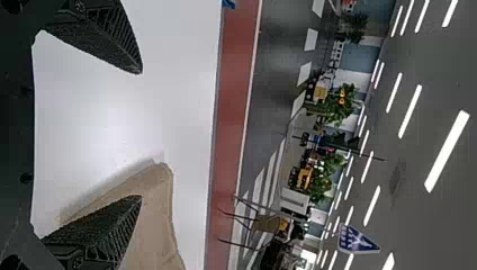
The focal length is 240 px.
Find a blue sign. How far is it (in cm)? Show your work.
Position in the image: (354, 243)
Edge pixels: (338, 237), (374, 243)
Size in the image = √((374 − 338)² + (243 − 237)²) = 36 px
Physical size ≈ 44.2 cm
Depth = focal length × physical size / size in the image = 240 × 44.2 / 36 = 294.7 cm
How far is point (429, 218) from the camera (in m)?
3.552
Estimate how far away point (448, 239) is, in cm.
297.8
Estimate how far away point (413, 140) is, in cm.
505.9
